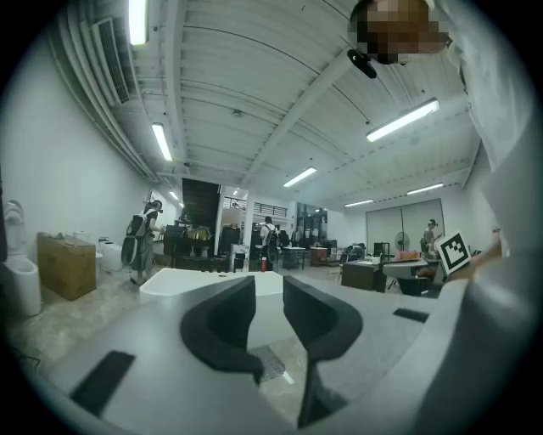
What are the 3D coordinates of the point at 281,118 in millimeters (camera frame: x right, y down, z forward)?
(173, -1529, 1736)

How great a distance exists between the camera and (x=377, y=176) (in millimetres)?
2940

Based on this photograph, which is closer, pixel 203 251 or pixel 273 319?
pixel 273 319

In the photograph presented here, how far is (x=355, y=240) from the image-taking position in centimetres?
518.6

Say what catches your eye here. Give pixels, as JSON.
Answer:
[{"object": "mat", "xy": [269, 361]}]

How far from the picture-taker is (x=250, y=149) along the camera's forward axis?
8.351 feet

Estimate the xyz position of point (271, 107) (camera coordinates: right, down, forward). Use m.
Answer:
(0.023, -1.578, 1.545)

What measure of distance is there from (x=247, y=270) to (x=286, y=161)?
2503 mm

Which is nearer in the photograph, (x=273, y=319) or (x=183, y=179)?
(x=273, y=319)

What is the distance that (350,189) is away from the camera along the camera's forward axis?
4.07 meters

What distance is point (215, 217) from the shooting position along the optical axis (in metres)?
4.22

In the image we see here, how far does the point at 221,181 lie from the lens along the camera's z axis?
383.2cm

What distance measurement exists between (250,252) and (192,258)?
1.79 meters

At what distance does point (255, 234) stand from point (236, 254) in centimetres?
112.2

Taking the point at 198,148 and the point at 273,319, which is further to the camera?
the point at 198,148

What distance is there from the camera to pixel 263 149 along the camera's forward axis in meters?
2.42

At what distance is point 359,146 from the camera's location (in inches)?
81.33

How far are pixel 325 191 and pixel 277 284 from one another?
4041 millimetres
